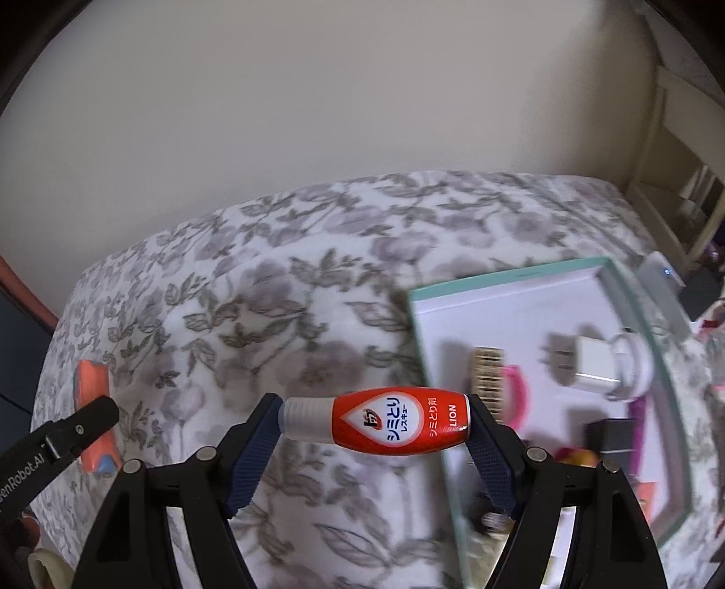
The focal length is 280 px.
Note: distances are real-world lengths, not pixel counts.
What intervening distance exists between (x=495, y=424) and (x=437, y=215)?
0.275 m

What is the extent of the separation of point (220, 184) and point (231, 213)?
0.058 m

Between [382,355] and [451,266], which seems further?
[451,266]

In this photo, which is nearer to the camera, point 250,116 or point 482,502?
point 482,502

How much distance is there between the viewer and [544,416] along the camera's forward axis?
171 millimetres

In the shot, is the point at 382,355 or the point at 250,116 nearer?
the point at 382,355

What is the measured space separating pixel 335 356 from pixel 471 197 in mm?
258

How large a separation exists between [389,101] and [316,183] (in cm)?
16.5

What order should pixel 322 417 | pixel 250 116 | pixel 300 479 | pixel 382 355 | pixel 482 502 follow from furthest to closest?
1. pixel 250 116
2. pixel 382 355
3. pixel 300 479
4. pixel 482 502
5. pixel 322 417

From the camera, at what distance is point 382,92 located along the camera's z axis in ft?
0.989

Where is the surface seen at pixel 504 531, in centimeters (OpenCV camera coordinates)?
(9.0, 14.5, 11.2)

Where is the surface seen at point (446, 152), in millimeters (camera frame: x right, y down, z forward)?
(119, -209, 363)

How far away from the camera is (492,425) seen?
8.4 cm

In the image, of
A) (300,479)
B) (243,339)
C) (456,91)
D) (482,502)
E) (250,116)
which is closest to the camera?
(482,502)

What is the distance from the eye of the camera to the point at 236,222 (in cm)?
38.9

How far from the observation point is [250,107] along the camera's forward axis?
0.308m

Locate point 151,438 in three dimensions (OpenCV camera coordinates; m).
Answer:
(-0.230, 0.148, 0.212)

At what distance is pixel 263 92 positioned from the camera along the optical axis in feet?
0.957

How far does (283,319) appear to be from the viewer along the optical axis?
0.269 metres

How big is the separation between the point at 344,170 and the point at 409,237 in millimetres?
171

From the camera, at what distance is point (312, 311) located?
269mm

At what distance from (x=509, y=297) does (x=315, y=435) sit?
0.214 metres

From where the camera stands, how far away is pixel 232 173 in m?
0.389
